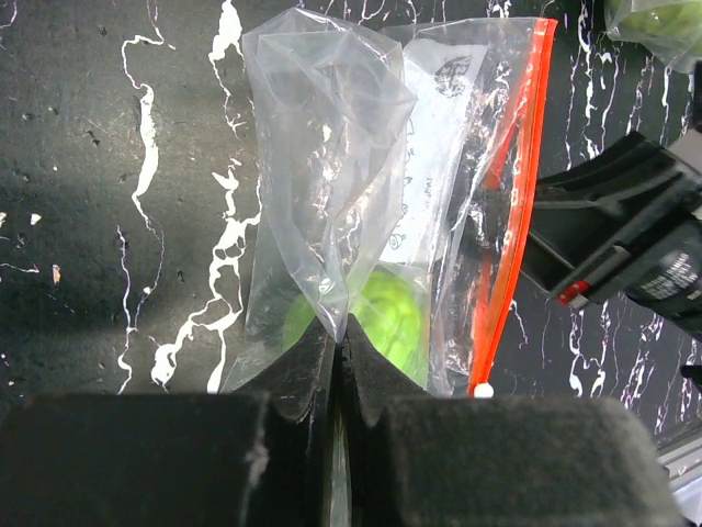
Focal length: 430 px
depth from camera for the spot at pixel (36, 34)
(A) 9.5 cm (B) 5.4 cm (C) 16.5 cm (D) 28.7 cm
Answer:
(C)
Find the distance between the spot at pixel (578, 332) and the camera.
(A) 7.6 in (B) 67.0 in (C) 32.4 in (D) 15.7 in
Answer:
(D)
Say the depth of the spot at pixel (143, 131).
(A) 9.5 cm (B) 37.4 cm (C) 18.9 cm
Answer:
(C)
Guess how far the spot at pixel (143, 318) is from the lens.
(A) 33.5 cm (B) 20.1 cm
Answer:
(B)
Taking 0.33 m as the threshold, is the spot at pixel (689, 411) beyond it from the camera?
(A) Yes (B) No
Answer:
(A)
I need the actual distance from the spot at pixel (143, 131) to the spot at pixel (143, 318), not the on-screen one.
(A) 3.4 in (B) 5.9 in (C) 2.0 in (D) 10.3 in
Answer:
(A)
